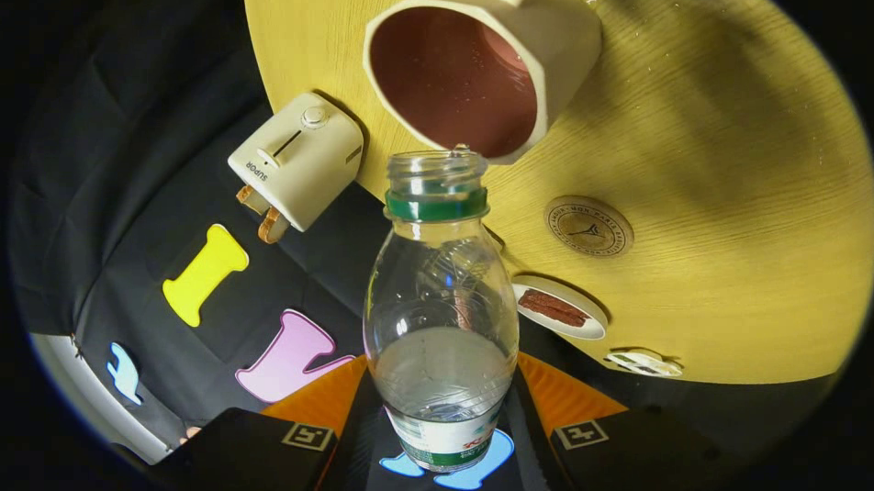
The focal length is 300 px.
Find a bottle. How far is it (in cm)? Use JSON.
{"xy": [438, 311], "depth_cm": 8.9}
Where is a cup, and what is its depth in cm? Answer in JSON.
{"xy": [483, 47], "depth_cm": 14.4}
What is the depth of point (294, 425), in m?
0.068
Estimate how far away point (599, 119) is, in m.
0.172
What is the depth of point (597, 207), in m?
0.245
